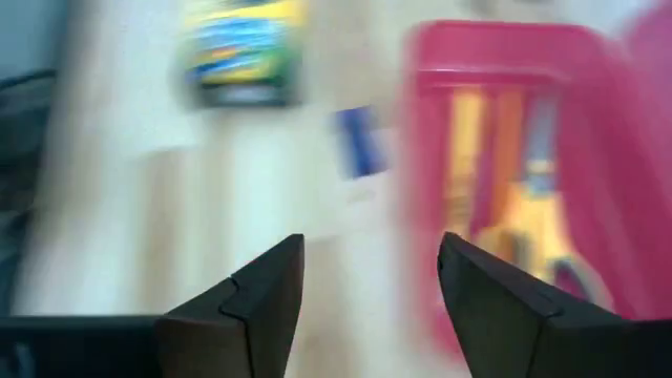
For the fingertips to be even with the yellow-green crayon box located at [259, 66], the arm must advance 16.8 centimeters.
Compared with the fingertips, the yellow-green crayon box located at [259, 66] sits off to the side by 6.8 centimeters to the left.
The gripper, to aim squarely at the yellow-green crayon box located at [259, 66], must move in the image up.
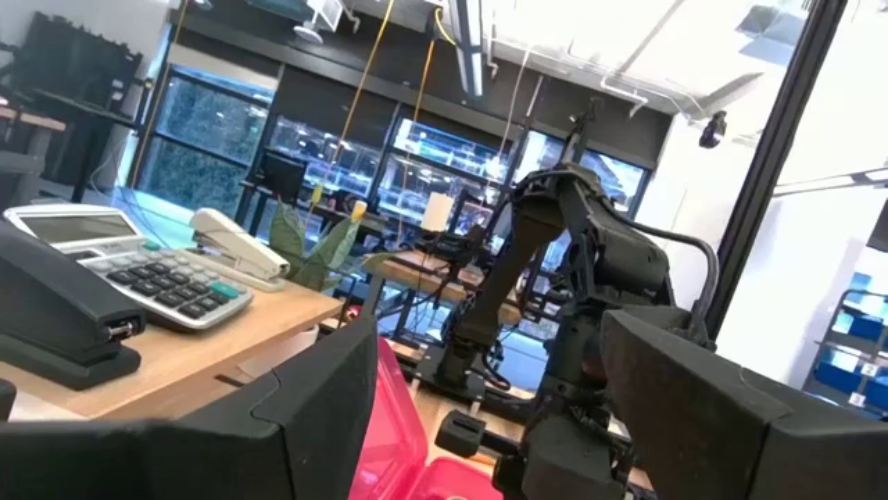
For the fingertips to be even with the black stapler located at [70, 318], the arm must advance 10.1 centimeters.
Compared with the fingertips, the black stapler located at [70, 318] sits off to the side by 20.1 centimeters to the left.
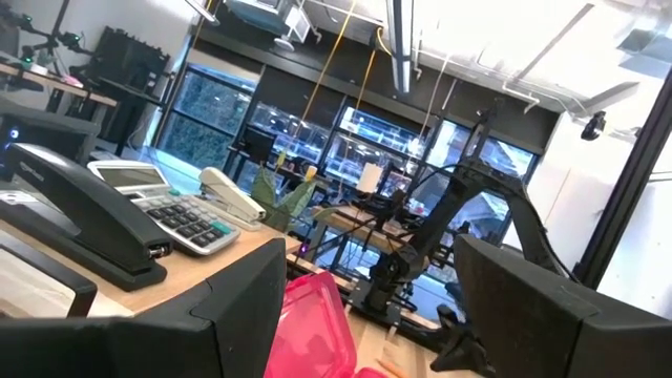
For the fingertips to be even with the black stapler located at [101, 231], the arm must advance 12.6 centimeters.
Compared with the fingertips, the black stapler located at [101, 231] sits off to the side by 18.6 centimeters to the left.
